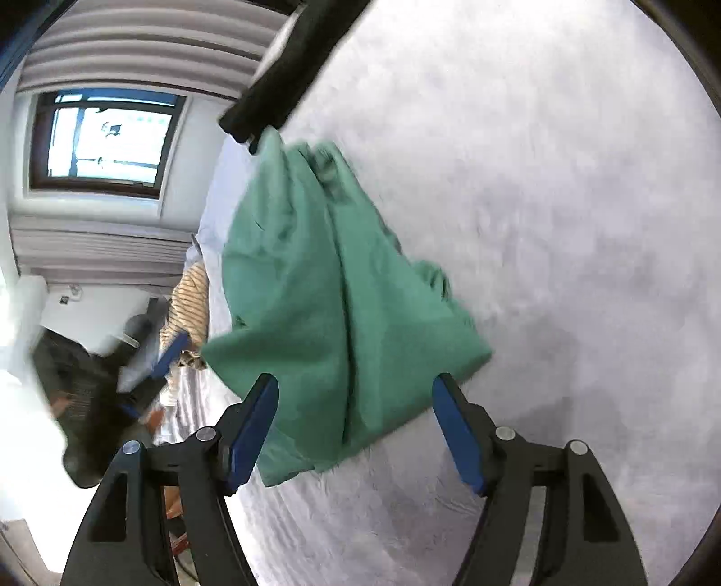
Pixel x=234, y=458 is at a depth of 6 centimetres.
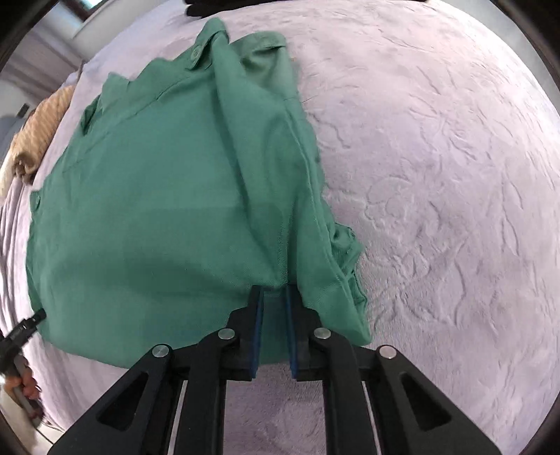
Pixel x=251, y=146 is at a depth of 13 centimetres.
